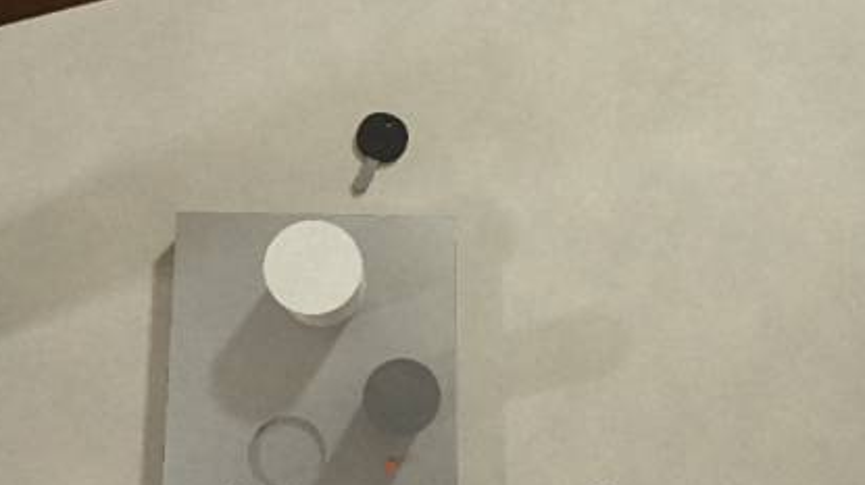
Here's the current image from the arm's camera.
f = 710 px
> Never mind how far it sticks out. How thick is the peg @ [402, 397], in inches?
About 1.1in
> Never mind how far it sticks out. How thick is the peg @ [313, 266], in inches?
About 1.5in
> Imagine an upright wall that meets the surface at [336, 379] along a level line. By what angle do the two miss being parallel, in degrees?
About 90°
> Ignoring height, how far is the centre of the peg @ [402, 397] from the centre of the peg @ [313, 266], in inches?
About 2.5in
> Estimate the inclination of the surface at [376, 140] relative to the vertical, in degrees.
About 90°
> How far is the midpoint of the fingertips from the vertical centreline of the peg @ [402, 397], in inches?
About 1.0in
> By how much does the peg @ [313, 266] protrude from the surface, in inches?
About 1.6in
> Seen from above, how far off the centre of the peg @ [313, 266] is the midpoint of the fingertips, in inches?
About 3.3in
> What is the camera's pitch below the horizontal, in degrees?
About 76°
